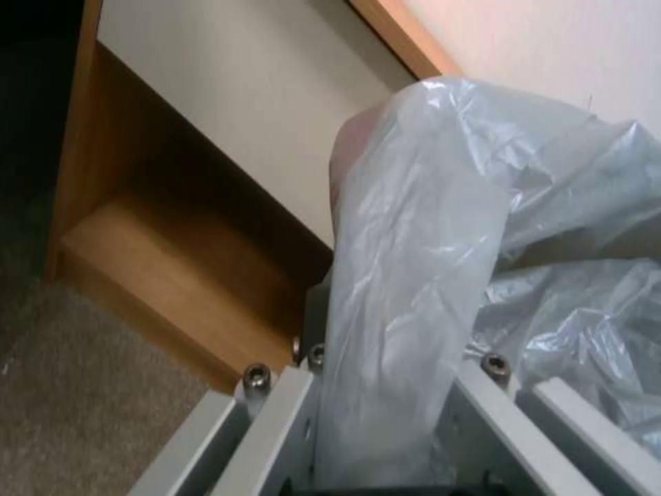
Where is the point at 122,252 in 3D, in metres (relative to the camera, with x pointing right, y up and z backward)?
(-0.282, 0.001, -0.454)

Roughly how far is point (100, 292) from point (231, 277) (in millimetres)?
178

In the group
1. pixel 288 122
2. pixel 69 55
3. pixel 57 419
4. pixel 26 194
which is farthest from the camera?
pixel 69 55

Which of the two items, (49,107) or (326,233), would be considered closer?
(326,233)

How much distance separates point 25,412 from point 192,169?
1.184 ft

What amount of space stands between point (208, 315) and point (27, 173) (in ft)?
1.00

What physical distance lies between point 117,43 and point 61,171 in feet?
0.48

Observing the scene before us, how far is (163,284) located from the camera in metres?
0.47

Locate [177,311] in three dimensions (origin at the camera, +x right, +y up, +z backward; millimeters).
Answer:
(-209, -60, -461)

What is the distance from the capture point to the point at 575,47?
1.757ft

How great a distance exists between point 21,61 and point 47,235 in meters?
0.24

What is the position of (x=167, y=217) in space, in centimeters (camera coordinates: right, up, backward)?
(-25.6, 4.2, -52.9)

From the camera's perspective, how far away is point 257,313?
0.54 meters

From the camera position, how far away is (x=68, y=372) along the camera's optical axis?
40.4 centimetres

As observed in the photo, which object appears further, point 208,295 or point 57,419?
point 208,295

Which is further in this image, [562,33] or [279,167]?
[562,33]

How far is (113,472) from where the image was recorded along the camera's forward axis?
0.38 m

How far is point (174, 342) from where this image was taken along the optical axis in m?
0.47

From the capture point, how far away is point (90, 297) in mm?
452

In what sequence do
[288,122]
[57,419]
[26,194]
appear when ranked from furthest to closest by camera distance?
[26,194]
[57,419]
[288,122]

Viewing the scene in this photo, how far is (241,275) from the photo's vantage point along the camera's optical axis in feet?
1.85

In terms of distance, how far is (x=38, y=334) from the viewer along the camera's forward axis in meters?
0.40

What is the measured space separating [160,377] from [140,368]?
2.6 cm
